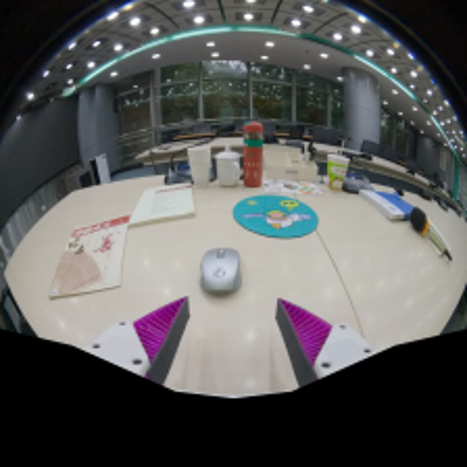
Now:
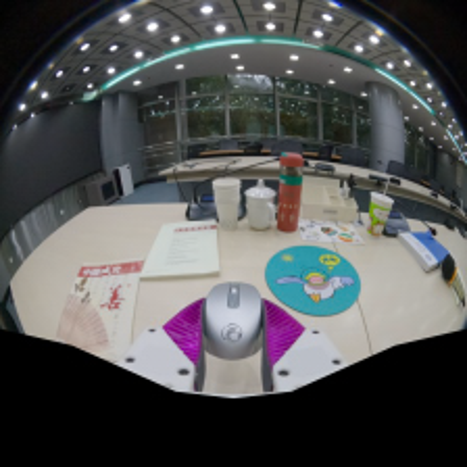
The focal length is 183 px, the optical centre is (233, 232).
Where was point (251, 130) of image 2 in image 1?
[224, 114]
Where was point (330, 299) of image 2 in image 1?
[289, 227]
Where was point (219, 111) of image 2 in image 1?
[193, 97]
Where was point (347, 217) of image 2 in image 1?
[308, 177]
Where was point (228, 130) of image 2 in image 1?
[201, 115]
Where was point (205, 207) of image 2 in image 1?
[181, 173]
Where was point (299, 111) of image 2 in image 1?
[273, 95]
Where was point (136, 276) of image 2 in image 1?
[124, 225]
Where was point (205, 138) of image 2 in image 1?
[178, 124]
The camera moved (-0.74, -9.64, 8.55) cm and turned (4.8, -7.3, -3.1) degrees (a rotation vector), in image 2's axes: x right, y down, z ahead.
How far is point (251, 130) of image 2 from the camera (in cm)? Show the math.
Same point in image 1: (224, 114)
Lens distortion: too large to triangulate
Estimated depth ≈ 450.7 cm
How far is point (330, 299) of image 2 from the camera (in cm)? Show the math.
Same point in image 1: (289, 227)
Lens distortion: too large to triangulate
Estimated depth ≈ 29.2 cm
